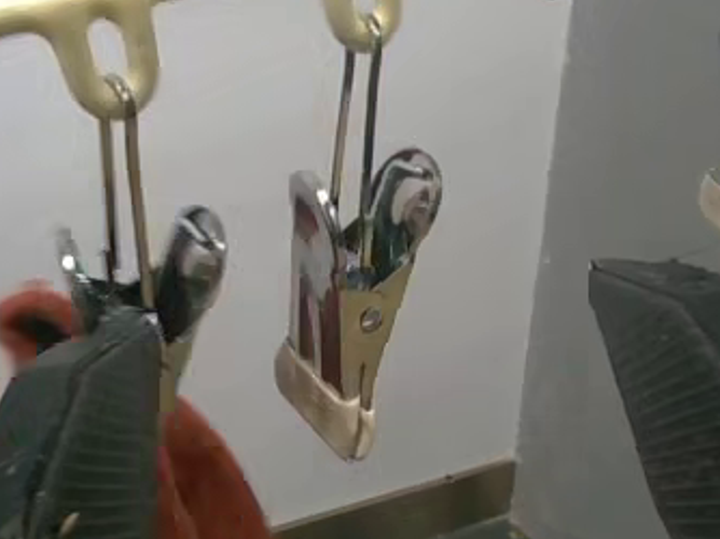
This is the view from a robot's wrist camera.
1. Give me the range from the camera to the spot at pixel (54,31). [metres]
0.13 metres
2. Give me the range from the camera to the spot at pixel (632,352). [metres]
0.10 metres
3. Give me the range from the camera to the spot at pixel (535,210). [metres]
0.91 metres
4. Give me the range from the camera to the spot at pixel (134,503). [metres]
0.08 metres
